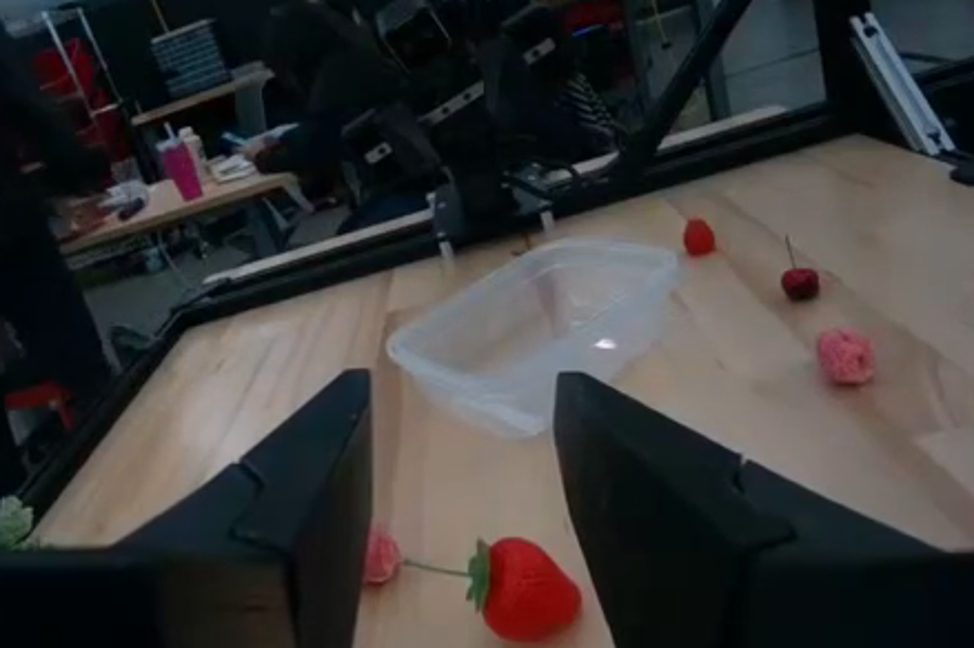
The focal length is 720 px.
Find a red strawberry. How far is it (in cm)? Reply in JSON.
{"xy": [524, 598], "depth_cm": 28.6}
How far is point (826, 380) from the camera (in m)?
0.379
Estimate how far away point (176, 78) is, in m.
3.951
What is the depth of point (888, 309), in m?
0.419
